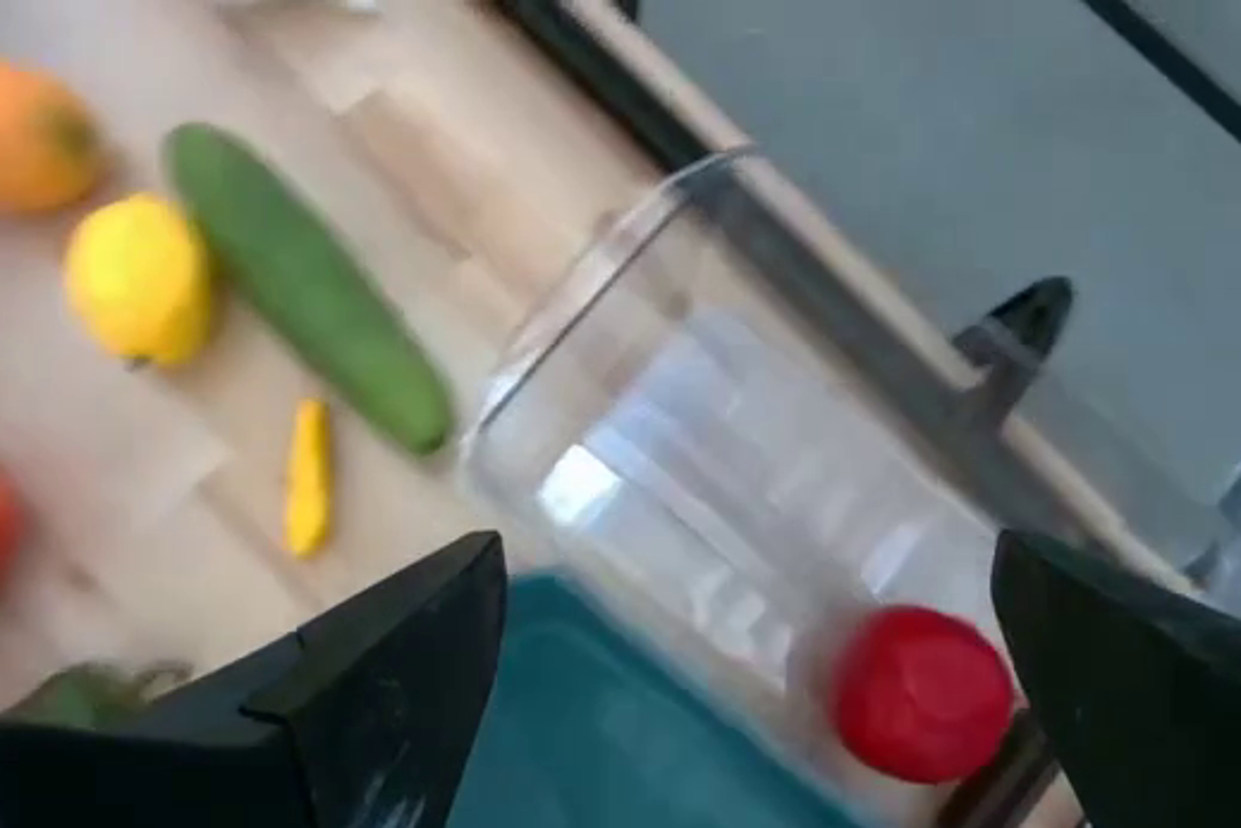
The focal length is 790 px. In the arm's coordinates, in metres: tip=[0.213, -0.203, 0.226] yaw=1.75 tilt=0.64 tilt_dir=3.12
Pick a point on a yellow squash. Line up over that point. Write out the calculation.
Yellow squash: pixel (3, 142)
Spot straight below the gripper: (625, 620)
Gap right in the image ≈ -0.243 m
Gap up in the image ≈ 0.170 m
Image right, in the arm's axes = (cos(yaw), sin(yaw)) = (cos(1.75), sin(1.75)) = (-0.178, 0.984)
Image up, in the arm's axes = (-sin(yaw), cos(yaw)) = (-0.984, -0.178)
Move = gap right × image right + gap up × image up = -0.243 × (-0.178, 0.984) + 0.170 × (-0.984, -0.178) = (-0.124, -0.269) m
Goal = tip + move = (0.213, -0.203) + (-0.124, -0.269) = (0.089, -0.472) m
Distance to move = √((-0.124)² + (-0.269)²) = 0.296 m
Lined up before the move (within 0.02 m)? 0.296 ≥ 0.02, so no
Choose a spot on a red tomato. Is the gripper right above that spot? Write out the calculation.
Red tomato: pixel (921, 704)
Spot straight below the gripper: (625, 620)
Gap right in the image ≈ 0.105 m
Gap up in the image ≈ -0.031 m
Image right, in the arm's axes = (cos(yaw), sin(yaw)) = (cos(1.75), sin(1.75)) = (-0.178, 0.984)
Image up, in the arm's axes = (-sin(yaw), cos(yaw)) = (-0.984, -0.178)
Move = gap right × image right + gap up × image up = 0.105 × (-0.178, 0.984) + (-0.031) × (-0.984, -0.178) = (0.012, 0.109) m
Goal = tip + move = (0.213, -0.203) + (0.012, 0.109) = (0.225, -0.094) m
Distance to move = √(0.012² + 0.109²) = 0.110 m
Lined up (within 0.02 m)? 0.110 ≥ 0.02, so no
